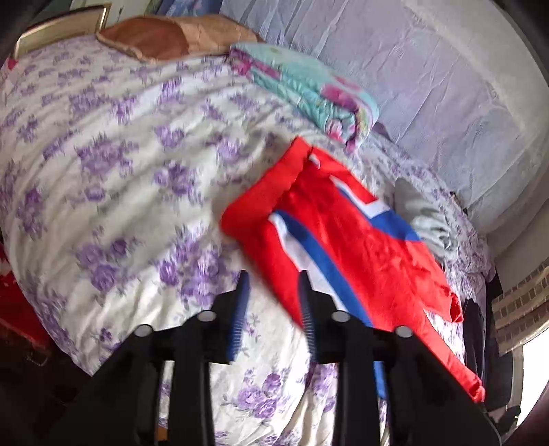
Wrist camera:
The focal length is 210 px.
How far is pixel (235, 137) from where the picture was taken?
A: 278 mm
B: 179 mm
A: 278 mm
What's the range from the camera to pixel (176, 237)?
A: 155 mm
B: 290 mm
A: 155 mm
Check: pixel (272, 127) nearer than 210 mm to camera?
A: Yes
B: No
B: No
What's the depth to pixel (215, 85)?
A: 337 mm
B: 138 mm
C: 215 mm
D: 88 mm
A: 337 mm
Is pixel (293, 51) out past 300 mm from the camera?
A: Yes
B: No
A: Yes
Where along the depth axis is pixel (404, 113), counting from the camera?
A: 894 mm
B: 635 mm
B: 635 mm
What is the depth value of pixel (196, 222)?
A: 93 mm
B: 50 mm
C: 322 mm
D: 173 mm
D: 173 mm
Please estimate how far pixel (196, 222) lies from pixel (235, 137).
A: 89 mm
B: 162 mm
B: 162 mm
